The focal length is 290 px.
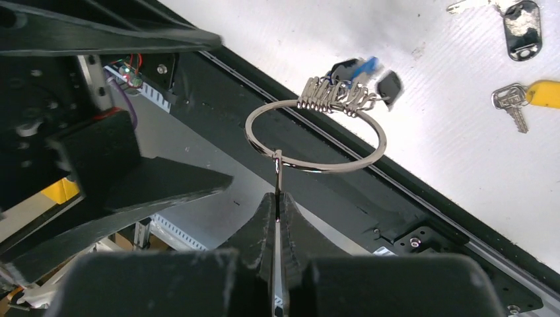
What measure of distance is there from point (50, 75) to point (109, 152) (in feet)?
0.18

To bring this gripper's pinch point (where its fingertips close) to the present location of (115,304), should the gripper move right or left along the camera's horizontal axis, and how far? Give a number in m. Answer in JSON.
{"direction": "left", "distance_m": 0.016}

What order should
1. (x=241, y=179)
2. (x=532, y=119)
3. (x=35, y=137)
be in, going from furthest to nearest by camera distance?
1. (x=241, y=179)
2. (x=532, y=119)
3. (x=35, y=137)

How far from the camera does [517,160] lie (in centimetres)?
29.4

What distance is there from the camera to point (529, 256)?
357mm

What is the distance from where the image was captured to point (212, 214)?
0.59m

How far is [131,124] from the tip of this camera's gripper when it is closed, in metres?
0.12

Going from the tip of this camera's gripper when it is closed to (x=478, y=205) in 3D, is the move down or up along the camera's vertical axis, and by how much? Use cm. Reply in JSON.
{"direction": "down", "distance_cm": 3.6}

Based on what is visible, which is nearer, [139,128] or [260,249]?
[260,249]

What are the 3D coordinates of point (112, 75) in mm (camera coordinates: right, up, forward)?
(-277, 141, 466)

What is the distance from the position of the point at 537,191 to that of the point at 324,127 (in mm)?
242

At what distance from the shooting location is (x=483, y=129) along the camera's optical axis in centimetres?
29.0

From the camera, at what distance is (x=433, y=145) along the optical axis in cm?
32.1

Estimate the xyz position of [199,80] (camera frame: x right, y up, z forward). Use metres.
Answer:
(-0.116, 0.114, 0.404)

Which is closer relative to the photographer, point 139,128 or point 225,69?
point 225,69

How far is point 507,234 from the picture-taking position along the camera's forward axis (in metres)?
0.35

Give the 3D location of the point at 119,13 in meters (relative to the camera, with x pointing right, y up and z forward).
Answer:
(-0.084, 0.077, 0.147)

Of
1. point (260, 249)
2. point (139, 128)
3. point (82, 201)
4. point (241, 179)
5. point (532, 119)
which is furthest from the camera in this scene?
point (139, 128)

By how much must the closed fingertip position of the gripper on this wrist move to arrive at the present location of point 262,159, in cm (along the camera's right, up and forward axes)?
(-2.6, 2.0, 29.1)

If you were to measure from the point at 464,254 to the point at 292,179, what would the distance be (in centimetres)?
25.9

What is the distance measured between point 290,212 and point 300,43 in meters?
0.25

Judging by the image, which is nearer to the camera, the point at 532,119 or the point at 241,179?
the point at 532,119

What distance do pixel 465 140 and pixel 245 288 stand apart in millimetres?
333

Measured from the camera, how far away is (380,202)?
403mm

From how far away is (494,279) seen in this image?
1.261 feet

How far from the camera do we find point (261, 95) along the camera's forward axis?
1.261 feet

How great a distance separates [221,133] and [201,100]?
57 mm
